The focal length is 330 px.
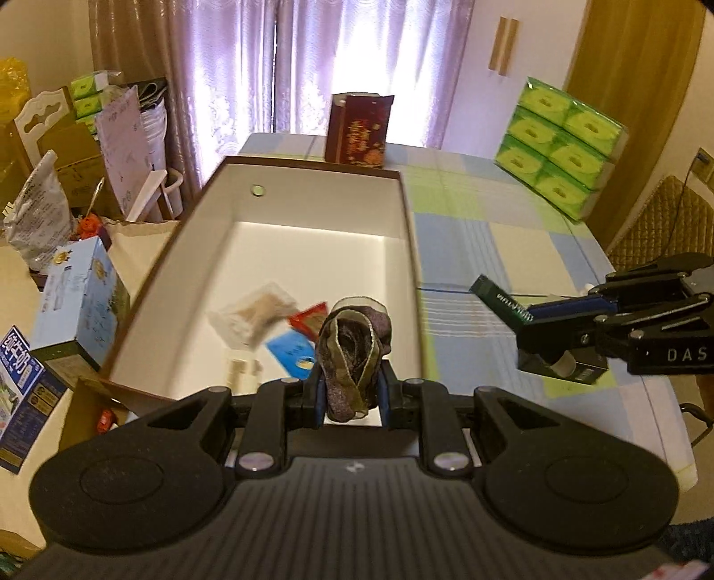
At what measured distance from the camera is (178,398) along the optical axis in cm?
31.0

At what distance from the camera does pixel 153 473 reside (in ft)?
0.16

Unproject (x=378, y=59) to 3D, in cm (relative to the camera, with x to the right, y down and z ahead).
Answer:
(10.5, -103.9, 127.5)

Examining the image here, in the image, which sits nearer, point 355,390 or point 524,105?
point 355,390

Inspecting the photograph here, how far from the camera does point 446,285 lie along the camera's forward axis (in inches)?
18.42

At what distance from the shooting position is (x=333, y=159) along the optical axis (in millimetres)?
618

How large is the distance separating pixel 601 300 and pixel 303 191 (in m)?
0.40

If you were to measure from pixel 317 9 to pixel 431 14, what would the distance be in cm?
50.2

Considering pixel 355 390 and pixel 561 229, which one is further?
pixel 561 229

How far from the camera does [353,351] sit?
0.13 metres

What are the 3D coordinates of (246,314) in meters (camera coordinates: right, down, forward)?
(-0.123, 0.033, 0.364)

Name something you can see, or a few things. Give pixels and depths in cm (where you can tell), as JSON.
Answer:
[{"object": "dark scrunchie", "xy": [352, 352], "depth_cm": 13.3}, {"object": "red carton", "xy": [359, 130], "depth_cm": 55.8}, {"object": "black box", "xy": [580, 371]}, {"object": "checked cloth", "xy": [482, 249], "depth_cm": 53.3}]

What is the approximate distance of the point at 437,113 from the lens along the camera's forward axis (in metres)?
1.45

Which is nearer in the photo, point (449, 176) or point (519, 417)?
point (519, 417)

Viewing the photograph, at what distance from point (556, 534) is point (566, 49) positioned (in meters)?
0.98

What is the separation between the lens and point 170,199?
1417mm

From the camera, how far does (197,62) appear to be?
1162 mm

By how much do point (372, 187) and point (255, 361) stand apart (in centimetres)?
27.7
